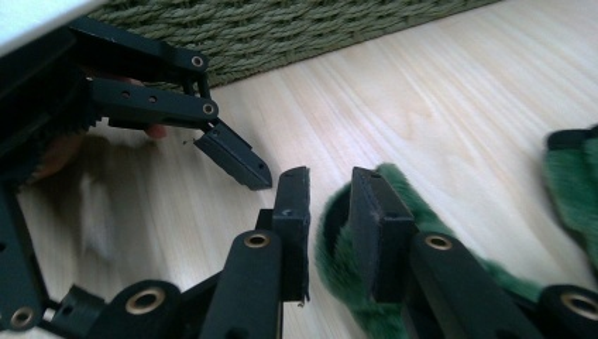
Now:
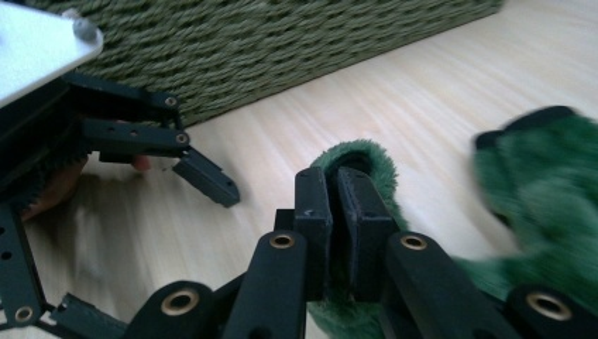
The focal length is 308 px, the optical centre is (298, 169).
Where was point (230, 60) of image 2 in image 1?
[264, 13]
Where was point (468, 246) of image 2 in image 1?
[529, 261]
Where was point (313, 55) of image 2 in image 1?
[359, 16]
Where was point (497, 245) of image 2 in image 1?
[562, 263]
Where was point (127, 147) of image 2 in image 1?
[144, 115]
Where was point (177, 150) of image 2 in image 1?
[201, 122]
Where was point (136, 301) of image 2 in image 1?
hidden
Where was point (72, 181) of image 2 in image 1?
[76, 143]
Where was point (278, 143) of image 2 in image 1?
[312, 118]
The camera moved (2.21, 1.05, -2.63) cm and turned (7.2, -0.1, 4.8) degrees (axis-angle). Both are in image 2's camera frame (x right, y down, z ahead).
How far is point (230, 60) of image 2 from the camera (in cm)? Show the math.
In image 1: (264, 13)
Lens distortion: small
Without the rotation = (264, 13) rotated by (-7.2, 0.1, -4.8) degrees = (256, 62)
Shift in x = 256 - 230 = 26 px
Pixels from centre = 256 - 298 = -42 px
Depth = (focal length * move right - pixels from centre * move ahead) / shift = (308 * 2.21 - (-42) * (-2.63)) / 26 = (680.68 - 110.46) / 26 = 570.22 / 26 = 21.9 cm
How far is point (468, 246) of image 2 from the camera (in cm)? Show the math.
In image 1: (529, 261)
Lens distortion: small
Without the rotation = (529, 261) rotated by (-7.2, 0.1, -4.8) degrees = (549, 284)
Shift in x = 549 - 468 = 81 px
Pixels from centre = 549 - 298 = 251 px
Depth = (focal length * move right - pixels from centre * move ahead) / shift = (308 * 2.21 - 251 * (-2.63)) / 81 = (680.68 - (-660.13)) / 81 = 1340.81 / 81 = 16.6 cm
